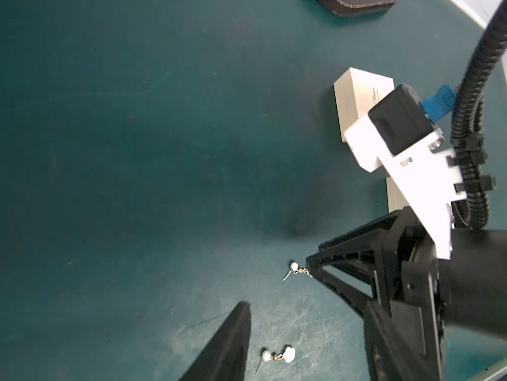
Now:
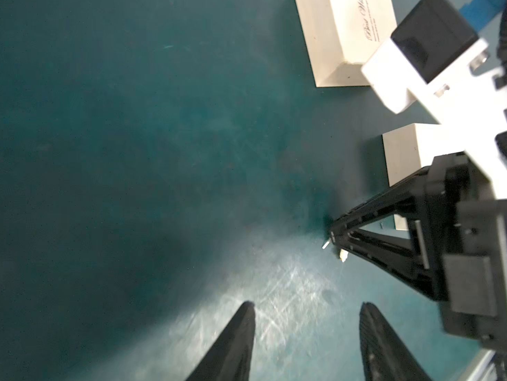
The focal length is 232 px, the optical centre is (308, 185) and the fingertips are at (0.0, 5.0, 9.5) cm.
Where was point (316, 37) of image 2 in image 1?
[344, 113]
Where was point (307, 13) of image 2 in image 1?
[340, 98]
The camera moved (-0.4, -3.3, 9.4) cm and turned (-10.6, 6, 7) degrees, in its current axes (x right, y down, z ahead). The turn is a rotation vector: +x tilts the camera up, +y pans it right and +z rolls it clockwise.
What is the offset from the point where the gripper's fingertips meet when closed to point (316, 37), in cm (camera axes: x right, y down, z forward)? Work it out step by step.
Same point in image 1: (344, 113)
Lens distortion: small
With the camera's turn undone = (344, 113) rotated by (10.6, -6, -7) degrees = (309, 61)
Parallax in y = 61 − 37 = 24 px
Pixels from centre = 61 − 185 = -124 px
Depth = (focal length × move down − pixels from centre × move ahead) ÷ parallax = (232 × (-3.3) − (-124) × 9.4) ÷ 24 = (-765.6 − (-1165.6)) ÷ 24 = 400 ÷ 24 = 16.7 cm
Right of the camera ≈ 0.5 cm
Down from the camera ≈ -10.0 cm
From the fingertips = (right, down, depth) − fingertips = (0.5, -10.0, 16.7) − (0.0, 5.0, 9.5) = (0.5, -15.0, 7.2) cm
Would closing now pinch that exact spot? no
